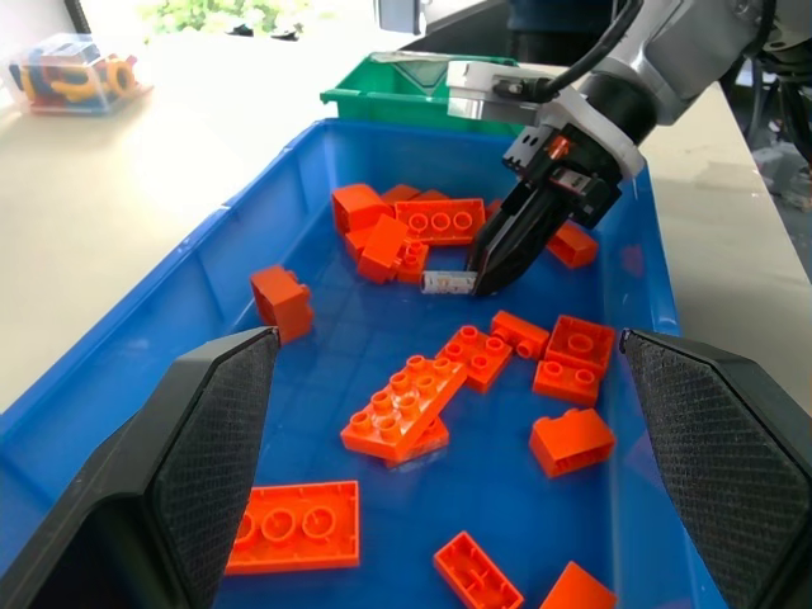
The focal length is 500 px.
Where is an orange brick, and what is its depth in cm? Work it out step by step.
Position in the image: (300, 527)
Edges: (289, 486), (295, 570)
Apparent size = sqrt((295 - 289)^2 + (570 - 486)^2) = 84 px
True size: about 3.0 cm
Depth = focal length * true size / apparent size = 500 * 3.0 / 84 = 17.9 cm
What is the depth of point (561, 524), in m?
0.195
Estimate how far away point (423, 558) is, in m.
0.187
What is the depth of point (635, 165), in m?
0.249
